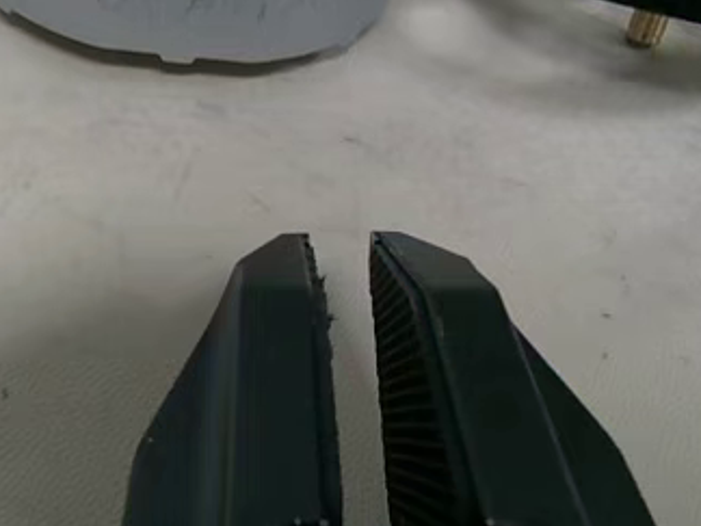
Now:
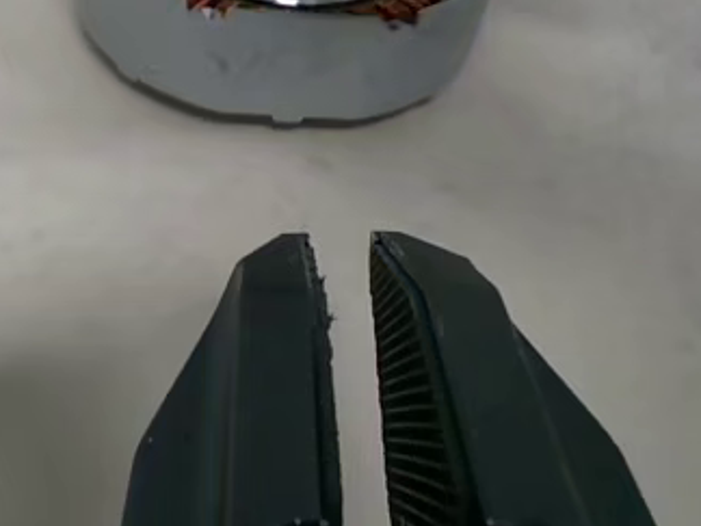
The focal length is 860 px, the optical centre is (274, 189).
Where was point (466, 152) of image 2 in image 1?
[379, 106]
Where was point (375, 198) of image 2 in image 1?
[277, 150]
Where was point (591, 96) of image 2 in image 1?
[520, 57]
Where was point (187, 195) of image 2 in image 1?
[59, 138]
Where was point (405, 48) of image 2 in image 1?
out of view
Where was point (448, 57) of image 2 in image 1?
[363, 1]
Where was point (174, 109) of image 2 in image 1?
[56, 48]
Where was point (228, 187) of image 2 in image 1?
[107, 131]
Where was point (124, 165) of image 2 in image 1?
out of view
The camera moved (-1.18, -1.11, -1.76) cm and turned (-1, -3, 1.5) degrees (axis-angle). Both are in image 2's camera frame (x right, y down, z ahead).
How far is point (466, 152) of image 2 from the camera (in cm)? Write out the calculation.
Match in image 1: (379, 106)
Lens distortion: small
Corrected for the turn = (379, 106) rotated by (1, 3, -1.5) degrees = (423, 87)
Parallax in y = 87 - 152 = -65 px
Pixels from centre = 87 - 189 = -102 px
Depth = (focal length * move down - pixels from centre * move ahead) / parallax = (860 * (-1.11) - (-102) * (-1.76)) / (-65) = (-954.6 - 179.52) / (-65) = -1134.12 / (-65) = 17.4 cm
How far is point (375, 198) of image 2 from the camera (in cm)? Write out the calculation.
Match in image 1: (277, 150)
Lens distortion: small
Corrected for the turn = (277, 150) rotated by (1, 3, -1.5) degrees = (321, 134)
Parallax in y = 134 - 198 = -64 px
Pixels from centre = 134 - 189 = -55 px
Depth = (focal length * move down - pixels from centre * move ahead) / parallax = (860 * (-1.11) - (-55) * (-1.76)) / (-64) = (-954.6 - 96.8) / (-64) = -1051.4 / (-64) = 16.4 cm
